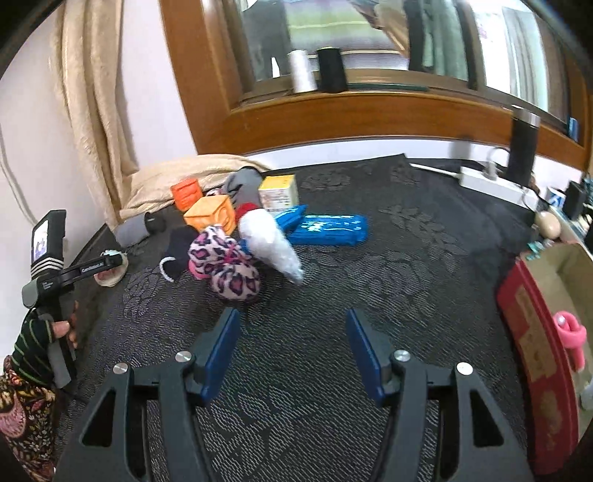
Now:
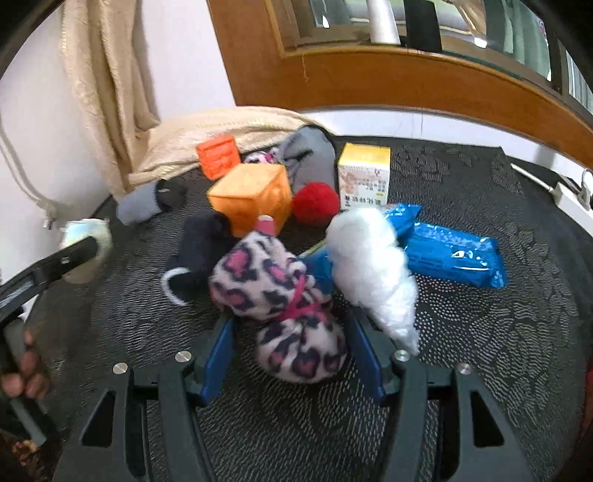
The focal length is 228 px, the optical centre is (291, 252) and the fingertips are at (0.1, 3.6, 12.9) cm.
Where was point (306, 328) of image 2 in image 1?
[235, 265]
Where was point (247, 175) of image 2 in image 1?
[206, 203]
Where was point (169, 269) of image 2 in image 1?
[162, 259]
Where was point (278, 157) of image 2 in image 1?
[224, 190]
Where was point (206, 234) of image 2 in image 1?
[184, 236]
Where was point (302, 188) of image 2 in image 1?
[239, 208]
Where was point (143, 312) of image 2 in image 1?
[143, 294]
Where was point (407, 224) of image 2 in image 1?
[296, 216]
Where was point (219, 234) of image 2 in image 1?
[191, 235]
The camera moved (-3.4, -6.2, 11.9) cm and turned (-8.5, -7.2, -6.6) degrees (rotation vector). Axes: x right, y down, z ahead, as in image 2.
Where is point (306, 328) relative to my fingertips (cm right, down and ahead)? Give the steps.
Match in image 1: (235, 265)
Lens distortion: small
Without the rotation = (235, 265) rotated by (8.5, 7.2, 6.6) degrees = (265, 226)
Parallax in y = 226 − 328 = -102 px
Pixels from centre = 226 − 252 = -26 px
Depth = (focal length × move down − pixels from centre × move ahead) / parallax = (228 × (-6.2) − (-26) × 11.9) / (-102) = (-1413.6 − (-309.4)) / (-102) = -1104.2 / (-102) = 10.8 cm
Right of the camera = (x − centre x) × depth / focal length = (306 − 291) × 10.8 / 228 = 0.7 cm
Down from the camera = (y − centre y) × depth / focal length = (328 − 252) × 10.8 / 228 = 3.6 cm
Offset = (right, down, depth) − fingertips = (0.7, 3.6, 10.8) − (0.1, 3.6, 12.9) = (0.6, 0.0, -2.1) cm
Would the fingertips close on that exact spot? yes
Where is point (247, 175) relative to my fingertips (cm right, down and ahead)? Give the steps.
Match in image 1: (206, 203)
Lens distortion: too large to triangulate
Estimated depth ≈ 19.5 cm
Right of the camera ≈ -3.9 cm
Down from the camera ≈ -6.9 cm
Offset = (right, down, depth) − fingertips = (-3.9, -6.9, 19.5) − (0.1, 3.6, 12.9) = (-4.0, -10.5, 6.6) cm
Would the fingertips close on that exact spot? no
